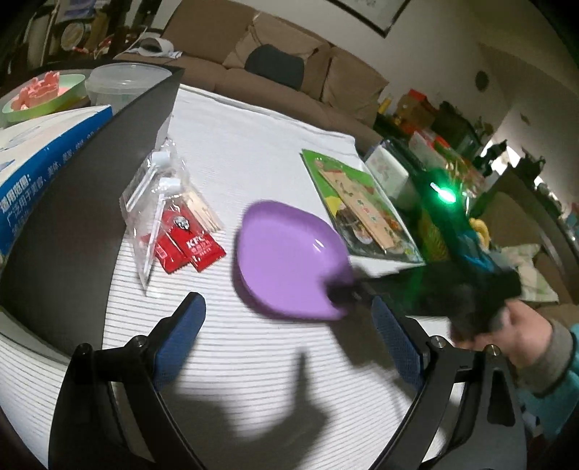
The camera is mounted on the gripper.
estimated depth of the purple square bowl at <290, 260> (cm)	23.3
the green flat package at <362, 205> z distance from camera (cm)	40.3
the white striped tablecloth at <253, 369> vs pixel <409, 210> nearer	white striped tablecloth at <253, 369>
pixel <145, 189> depth estimate (cm)	17.7
pixel <377, 347> ↔ the white striped tablecloth at <253, 369> distance (cm)	13.8
deeper object, pixel <337, 334> vs pixel <225, 67>	pixel <225, 67>
